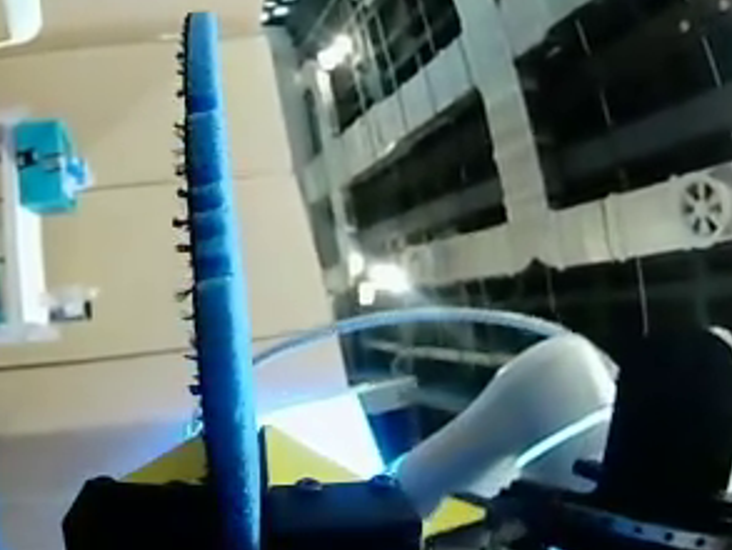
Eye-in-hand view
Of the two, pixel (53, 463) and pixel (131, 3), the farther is pixel (131, 3).
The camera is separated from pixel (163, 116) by 233 cm.
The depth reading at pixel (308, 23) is 669 cm.
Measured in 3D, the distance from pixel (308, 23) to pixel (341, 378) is 590 cm.
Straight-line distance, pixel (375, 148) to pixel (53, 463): 533 cm.
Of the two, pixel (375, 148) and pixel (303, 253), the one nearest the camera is pixel (303, 253).
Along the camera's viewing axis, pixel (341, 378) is 231 cm out.
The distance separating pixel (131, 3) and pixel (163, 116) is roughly 70 cm.
